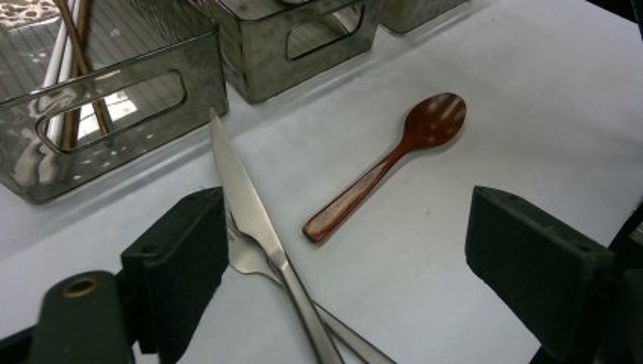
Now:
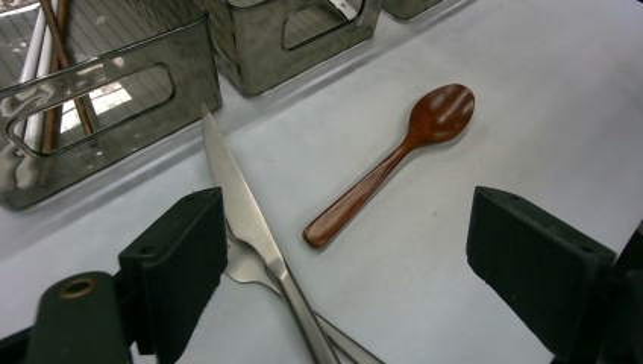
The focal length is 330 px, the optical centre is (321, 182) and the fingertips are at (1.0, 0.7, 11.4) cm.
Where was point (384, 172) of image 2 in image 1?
[380, 174]
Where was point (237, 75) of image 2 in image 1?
[243, 82]
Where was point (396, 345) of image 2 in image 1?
[389, 333]
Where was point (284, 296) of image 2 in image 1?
[285, 286]
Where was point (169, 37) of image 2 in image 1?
[182, 46]
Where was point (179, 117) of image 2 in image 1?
[188, 121]
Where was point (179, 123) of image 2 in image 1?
[188, 127]
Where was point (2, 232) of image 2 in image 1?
[23, 224]
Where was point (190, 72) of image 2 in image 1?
[199, 79]
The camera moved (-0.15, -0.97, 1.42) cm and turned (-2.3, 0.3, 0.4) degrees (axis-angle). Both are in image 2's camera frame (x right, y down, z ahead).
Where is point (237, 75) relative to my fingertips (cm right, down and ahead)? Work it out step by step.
Match in image 1: (243, 82)
Lens distortion: small
Without the rotation = (243, 82) rotated by (2.3, -0.3, -0.4) degrees = (239, 68)
Parallax in y = 68 - 75 = -7 px, too small to triangulate
Depth ≈ 24.6 cm
Right of the camera = (x - centre x) · depth / focal length = (237 - 321) · 24.6 / 330 = -6.3 cm
Down from the camera = (y - centre y) · depth / focal length = (75 - 182) · 24.6 / 330 = -8.0 cm
Offset = (right, down, depth) - fingertips = (-6.3, -8.0, 24.6) - (1.0, 0.7, 11.4) = (-7.3, -8.7, 13.2) cm
If I closed now, would that point be between the fingertips? no
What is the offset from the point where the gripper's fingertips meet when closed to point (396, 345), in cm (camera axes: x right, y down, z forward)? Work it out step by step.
Match in image 1: (389, 333)
Lens distortion: small
Without the rotation = (389, 333) rotated by (2.3, -0.3, -0.4) degrees = (387, 317)
Parallax in y = 317 - 345 = -28 px
Pixels from centre = 317 - 182 = 135 px
Depth = (focal length · move down - pixels from centre · move ahead) / parallax = (330 · (-0.97) - 135 · 1.42) / (-28) = (-320.1 - 191.7) / (-28) = -511.8 / (-28) = 18.3 cm
Right of the camera = (x - centre x) · depth / focal length = (396 - 321) · 18.3 / 330 = 4.2 cm
Down from the camera = (y - centre y) · depth / focal length = (345 - 182) · 18.3 / 330 = 9.0 cm
Offset = (right, down, depth) - fingertips = (4.2, 9.0, 18.3) - (1.0, 0.7, 11.4) = (3.2, 8.3, 6.9) cm
If I closed now, would that point be between the fingertips? no
